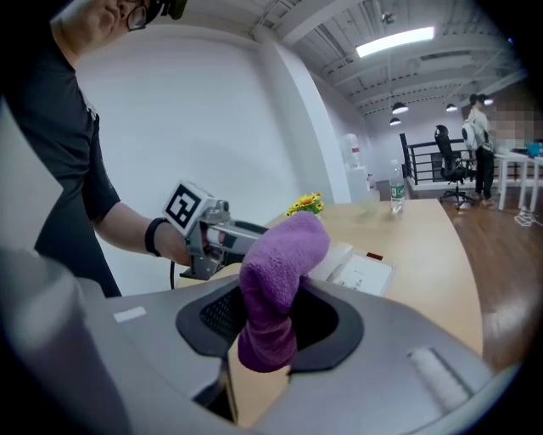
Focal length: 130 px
| the cloth at [277, 279] depth from viewpoint | 0.078 m |
| the telephone at [360, 270] distance from viewpoint | 0.242 m |
| pixel [316, 222] observed depth | 0.104 m |
| pixel [296, 143] depth estimate | 1.166 m |
| dist the cloth at [277, 279] to pixel [234, 150] | 0.923 m |
